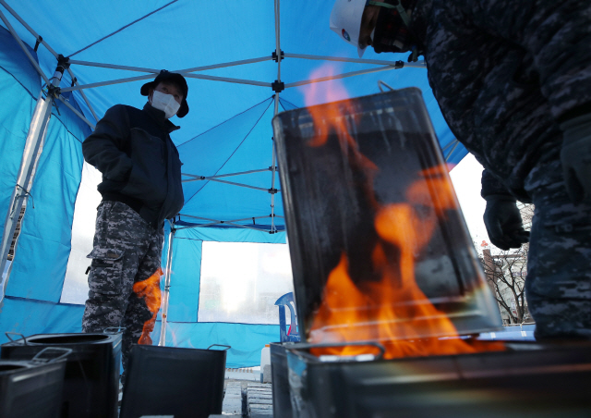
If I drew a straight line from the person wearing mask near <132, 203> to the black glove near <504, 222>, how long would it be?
160.6 centimeters
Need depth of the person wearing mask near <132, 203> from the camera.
180.0 centimeters
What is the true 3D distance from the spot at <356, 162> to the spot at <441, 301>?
36.5 centimeters
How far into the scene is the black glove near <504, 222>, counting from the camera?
117.9 centimeters
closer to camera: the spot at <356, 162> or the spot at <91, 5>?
the spot at <356, 162>
